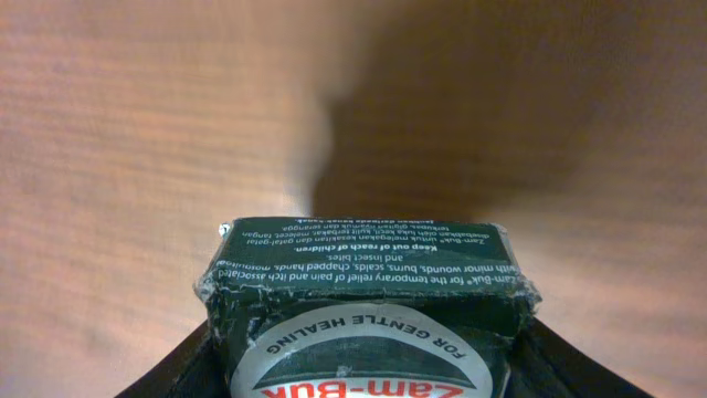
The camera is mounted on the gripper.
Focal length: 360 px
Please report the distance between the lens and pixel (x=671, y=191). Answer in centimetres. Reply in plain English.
Pixel (x=671, y=191) sits 10.7 cm from the camera.
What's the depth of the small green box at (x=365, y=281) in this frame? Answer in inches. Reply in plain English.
From the viewpoint of this photo, the small green box at (x=365, y=281) is 2.5 in away.
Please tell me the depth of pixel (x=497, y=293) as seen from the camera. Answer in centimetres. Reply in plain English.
The range from the camera to pixel (x=497, y=293) is 6.4 cm.
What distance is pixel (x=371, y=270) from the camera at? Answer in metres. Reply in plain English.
The z-distance from the camera to pixel (x=371, y=270) is 0.067 m.
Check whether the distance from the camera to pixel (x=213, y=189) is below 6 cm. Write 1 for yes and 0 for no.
0
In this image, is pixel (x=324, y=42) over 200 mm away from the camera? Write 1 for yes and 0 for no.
0
